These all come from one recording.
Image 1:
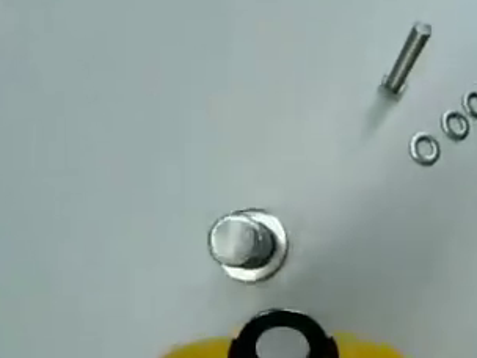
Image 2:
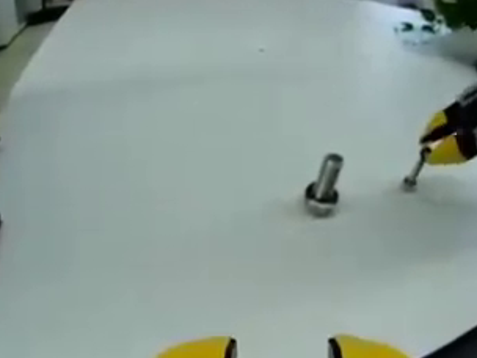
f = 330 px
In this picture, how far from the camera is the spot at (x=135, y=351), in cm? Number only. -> 23.1
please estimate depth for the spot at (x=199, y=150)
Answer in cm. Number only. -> 40.4
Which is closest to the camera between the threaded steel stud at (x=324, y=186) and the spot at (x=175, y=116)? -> threaded steel stud at (x=324, y=186)
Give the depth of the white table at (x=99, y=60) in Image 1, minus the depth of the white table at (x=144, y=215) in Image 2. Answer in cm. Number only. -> -10.3
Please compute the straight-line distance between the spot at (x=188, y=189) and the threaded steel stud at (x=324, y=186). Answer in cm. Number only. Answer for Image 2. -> 14.2
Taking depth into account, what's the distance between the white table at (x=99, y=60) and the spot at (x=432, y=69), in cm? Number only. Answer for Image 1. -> 23.7
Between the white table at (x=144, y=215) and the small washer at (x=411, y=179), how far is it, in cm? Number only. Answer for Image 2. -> 31.1
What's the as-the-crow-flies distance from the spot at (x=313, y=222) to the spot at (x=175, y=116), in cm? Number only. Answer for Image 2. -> 23.9
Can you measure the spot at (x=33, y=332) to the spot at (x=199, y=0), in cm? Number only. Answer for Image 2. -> 93.5
